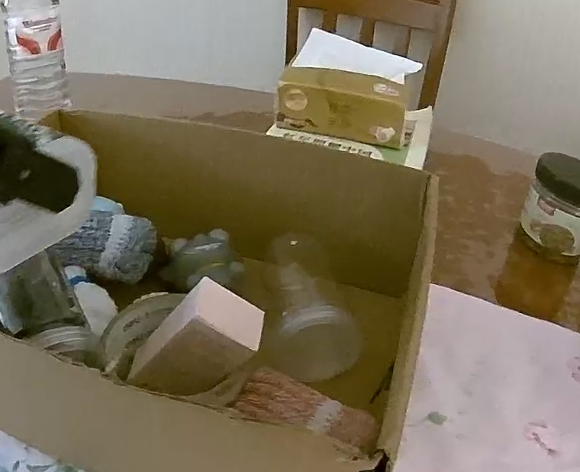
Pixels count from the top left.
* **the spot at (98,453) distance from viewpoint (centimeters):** 24.6
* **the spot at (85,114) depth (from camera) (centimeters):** 39.8
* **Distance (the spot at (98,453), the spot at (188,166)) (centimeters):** 21.8
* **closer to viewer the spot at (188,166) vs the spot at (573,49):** spot at (188,166)
